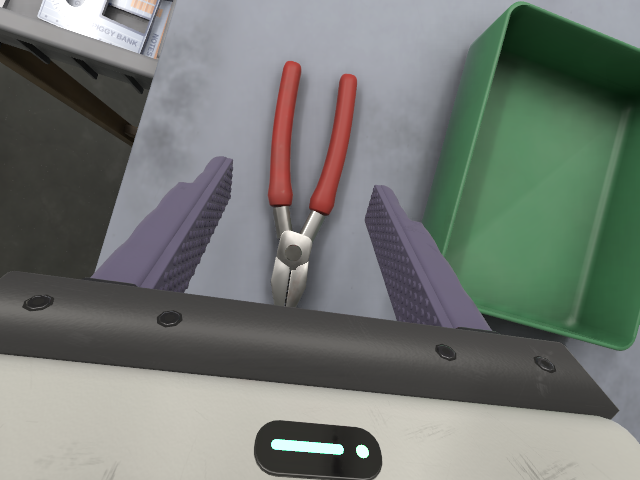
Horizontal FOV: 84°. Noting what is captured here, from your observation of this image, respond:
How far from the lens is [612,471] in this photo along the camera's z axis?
5.9cm

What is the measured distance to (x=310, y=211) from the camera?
249mm

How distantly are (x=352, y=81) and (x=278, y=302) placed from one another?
163 millimetres

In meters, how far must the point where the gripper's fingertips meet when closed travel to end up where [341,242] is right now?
0.07

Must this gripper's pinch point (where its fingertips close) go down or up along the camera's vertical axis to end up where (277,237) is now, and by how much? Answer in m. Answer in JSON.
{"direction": "down", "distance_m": 0.027}

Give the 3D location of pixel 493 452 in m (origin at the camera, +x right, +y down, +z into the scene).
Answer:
(0.028, 0.035, 0.058)

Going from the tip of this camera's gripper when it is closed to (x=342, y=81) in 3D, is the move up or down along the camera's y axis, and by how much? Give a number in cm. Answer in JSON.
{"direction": "up", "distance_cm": 8.3}

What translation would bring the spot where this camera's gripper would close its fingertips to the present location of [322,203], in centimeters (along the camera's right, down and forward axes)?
(1.2, 0.3, 3.8)

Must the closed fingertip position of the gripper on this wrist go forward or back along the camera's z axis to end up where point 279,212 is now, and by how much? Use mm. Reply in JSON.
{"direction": "forward", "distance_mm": 37}

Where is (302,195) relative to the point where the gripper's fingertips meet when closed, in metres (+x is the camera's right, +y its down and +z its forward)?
(-0.002, -0.004, 0.051)

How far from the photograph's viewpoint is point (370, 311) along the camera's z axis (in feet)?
0.87

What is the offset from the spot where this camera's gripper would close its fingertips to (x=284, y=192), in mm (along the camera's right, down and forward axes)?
(-14, -4, 34)

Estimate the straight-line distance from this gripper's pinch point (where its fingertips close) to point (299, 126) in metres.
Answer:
0.07

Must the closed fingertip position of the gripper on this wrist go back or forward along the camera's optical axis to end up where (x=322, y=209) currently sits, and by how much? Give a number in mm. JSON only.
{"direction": "forward", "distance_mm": 38}

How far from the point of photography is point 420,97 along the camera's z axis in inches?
10.58

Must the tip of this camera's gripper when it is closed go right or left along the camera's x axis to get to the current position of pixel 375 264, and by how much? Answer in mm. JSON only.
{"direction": "right", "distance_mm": 52}

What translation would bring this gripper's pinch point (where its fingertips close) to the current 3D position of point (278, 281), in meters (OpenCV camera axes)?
(-0.018, 0.057, 0.036)

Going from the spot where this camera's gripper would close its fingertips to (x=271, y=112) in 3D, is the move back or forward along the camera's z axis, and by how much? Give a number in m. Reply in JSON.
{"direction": "forward", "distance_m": 0.048}
